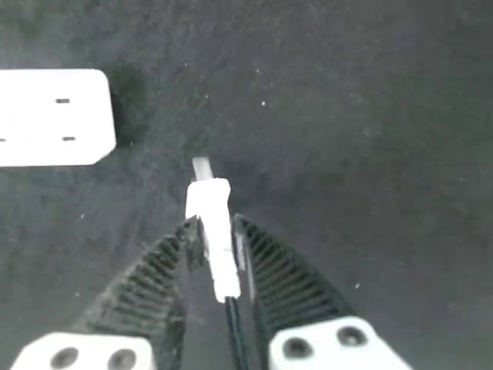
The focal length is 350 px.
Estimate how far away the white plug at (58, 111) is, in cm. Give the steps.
True size ≈ 3.1 cm
Opposite edges: (58, 69), (58, 165)
Apparent size = 165 - 69 = 96 px
Depth = focal length * true size / apparent size = 350 * 3.1 / 96 = 11.3 cm
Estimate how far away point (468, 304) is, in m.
0.17
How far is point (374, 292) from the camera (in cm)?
16.3
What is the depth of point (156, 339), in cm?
7.8
